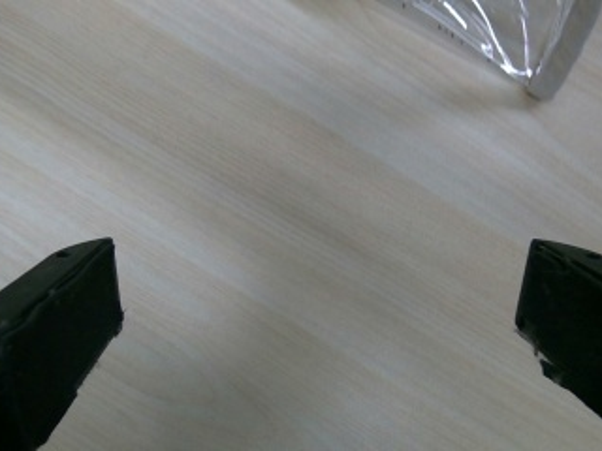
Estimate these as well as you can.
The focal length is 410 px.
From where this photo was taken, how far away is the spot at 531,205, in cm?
18.6cm

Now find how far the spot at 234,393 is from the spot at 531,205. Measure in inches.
6.1in

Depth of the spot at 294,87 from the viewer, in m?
0.179m

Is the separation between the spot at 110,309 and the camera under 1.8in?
no

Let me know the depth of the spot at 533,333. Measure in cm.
8.8cm

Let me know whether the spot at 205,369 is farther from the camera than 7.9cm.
yes

